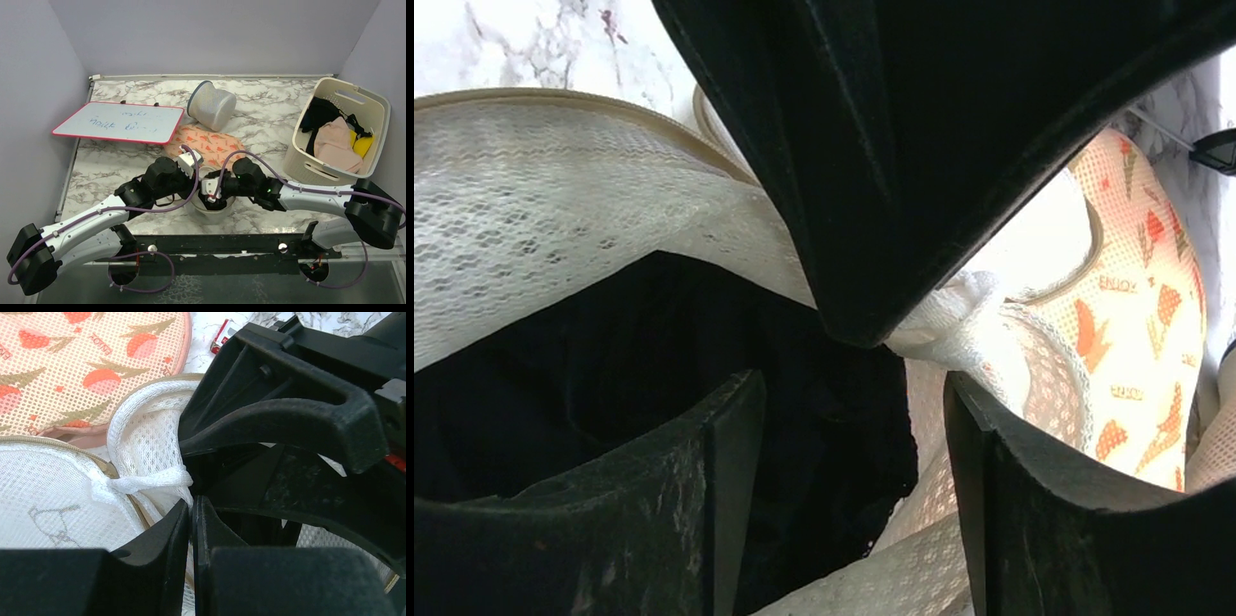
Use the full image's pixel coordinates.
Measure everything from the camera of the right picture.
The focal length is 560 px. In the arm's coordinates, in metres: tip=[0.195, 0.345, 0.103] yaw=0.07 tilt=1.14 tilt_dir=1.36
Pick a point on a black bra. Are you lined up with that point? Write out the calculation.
Black bra: pixel (521, 387)
Where the gripper would land if lowered straight down: (851, 380)
Gap right in the image ≈ -0.076 m
Gap up in the image ≈ 0.000 m
Image right, in the arm's axes = (cos(yaw), sin(yaw)) = (cos(0.07), sin(0.07)) = (0.998, 0.070)
Image up, in the arm's axes = (-sin(yaw), cos(yaw)) = (-0.070, 0.998)
Move = gap right · image right + gap up · image up = -0.076 · (0.998, 0.070) + 0.000 · (-0.070, 0.998) = (-0.076, -0.005) m
Target = tip + move = (0.195, 0.345) + (-0.076, -0.005) = (0.119, 0.340) m
Distance to move = √((-0.076)² + (-0.005)²) = 0.076 m
Lined up (within 0.02 m)? 0.076 ≥ 0.02, so no
